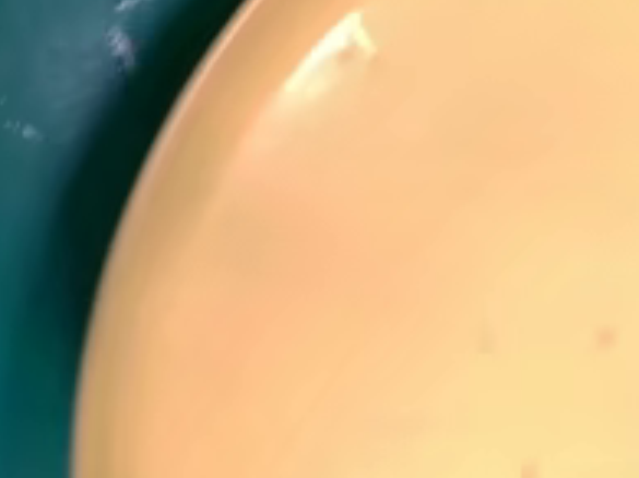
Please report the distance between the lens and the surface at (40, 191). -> about 142 mm
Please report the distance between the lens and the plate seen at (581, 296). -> about 178 mm
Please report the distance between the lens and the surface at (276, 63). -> about 151 mm
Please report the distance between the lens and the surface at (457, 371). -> about 171 mm
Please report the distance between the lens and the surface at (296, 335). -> about 159 mm
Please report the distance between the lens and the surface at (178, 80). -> about 148 mm
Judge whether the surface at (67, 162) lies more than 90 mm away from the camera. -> yes
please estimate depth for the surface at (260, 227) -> about 154 mm
